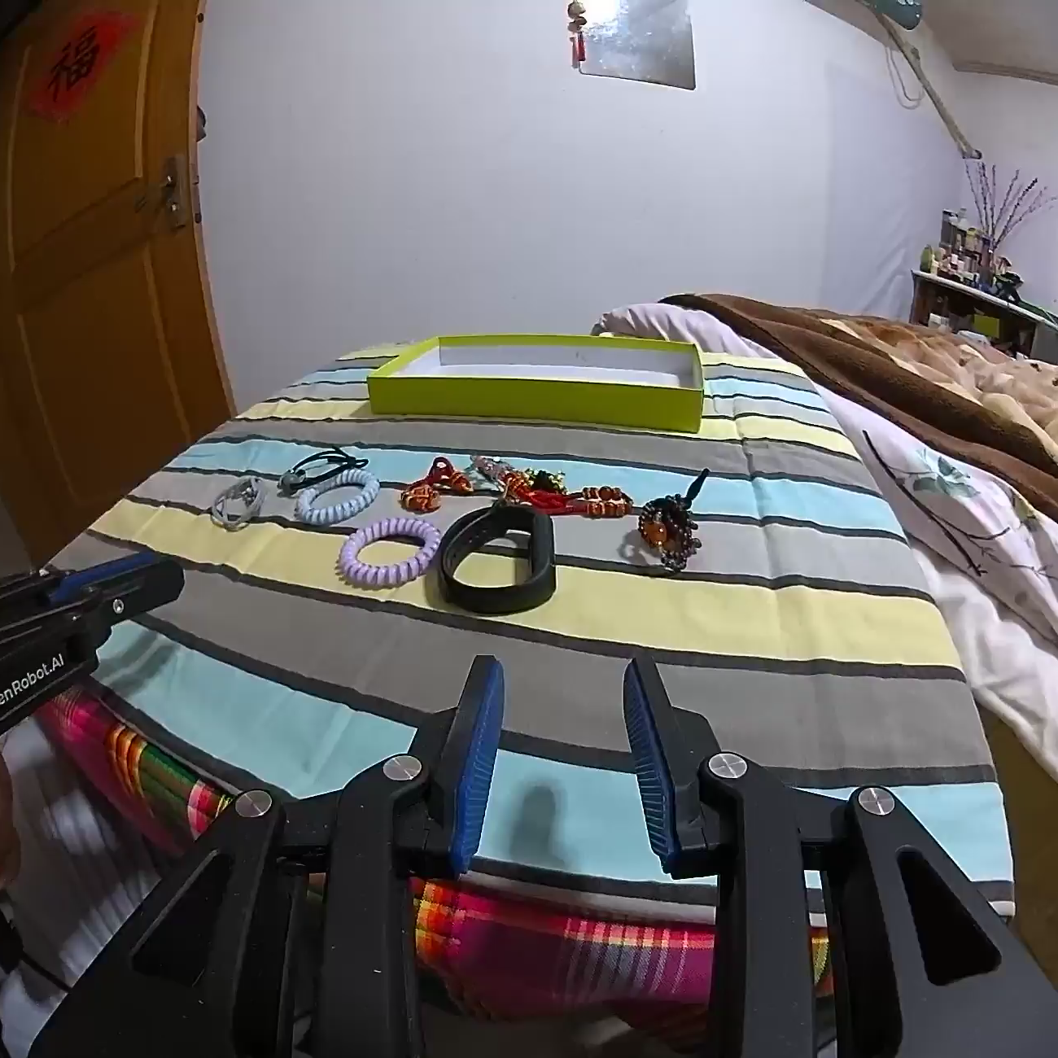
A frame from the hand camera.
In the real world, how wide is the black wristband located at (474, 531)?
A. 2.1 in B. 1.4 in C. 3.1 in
A. 2.1 in
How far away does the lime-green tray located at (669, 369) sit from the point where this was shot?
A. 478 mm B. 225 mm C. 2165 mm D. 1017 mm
A. 478 mm
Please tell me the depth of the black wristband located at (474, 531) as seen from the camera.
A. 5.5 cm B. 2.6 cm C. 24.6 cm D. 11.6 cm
C. 24.6 cm
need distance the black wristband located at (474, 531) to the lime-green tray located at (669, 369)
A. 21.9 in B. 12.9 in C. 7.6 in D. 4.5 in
B. 12.9 in
